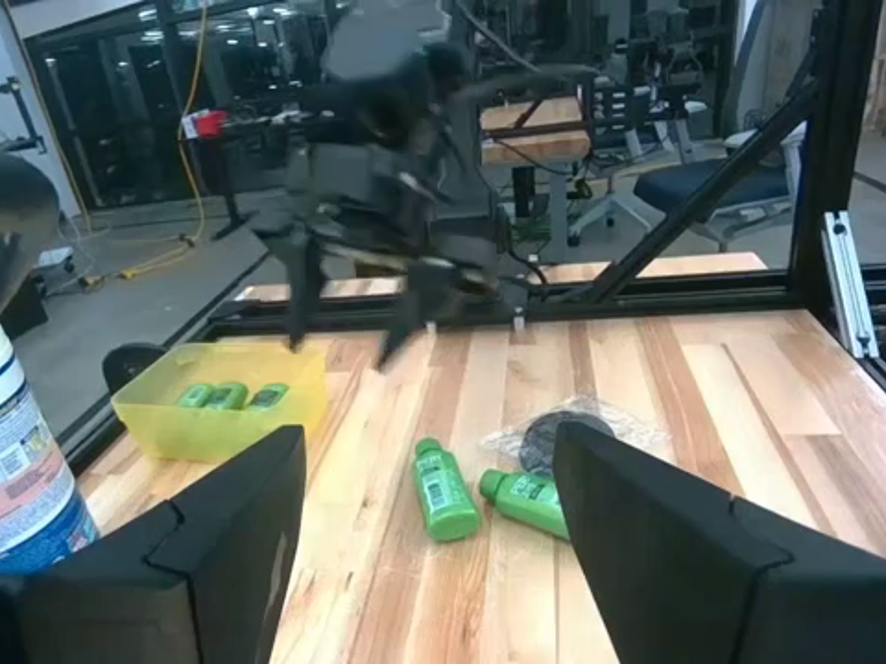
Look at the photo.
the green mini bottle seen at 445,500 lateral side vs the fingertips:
right
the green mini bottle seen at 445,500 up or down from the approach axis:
down
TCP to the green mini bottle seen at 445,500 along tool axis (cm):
27.5
